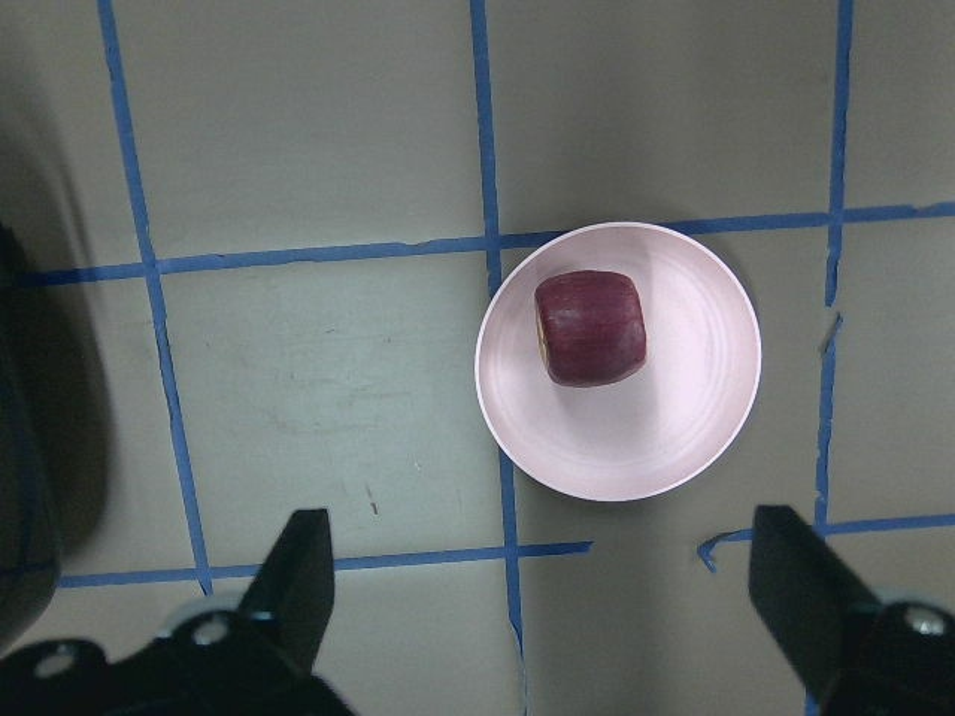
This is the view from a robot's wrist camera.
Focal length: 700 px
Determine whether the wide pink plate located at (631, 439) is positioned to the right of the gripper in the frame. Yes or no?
yes
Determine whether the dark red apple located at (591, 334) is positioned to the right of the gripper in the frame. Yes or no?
yes
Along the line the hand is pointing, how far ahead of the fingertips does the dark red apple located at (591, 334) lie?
26.5 centimetres
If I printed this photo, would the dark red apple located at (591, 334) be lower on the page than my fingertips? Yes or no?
no
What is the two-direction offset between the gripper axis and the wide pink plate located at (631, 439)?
8.5 centimetres right, then 9.5 centimetres down
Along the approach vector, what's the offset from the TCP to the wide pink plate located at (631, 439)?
34.3 centimetres
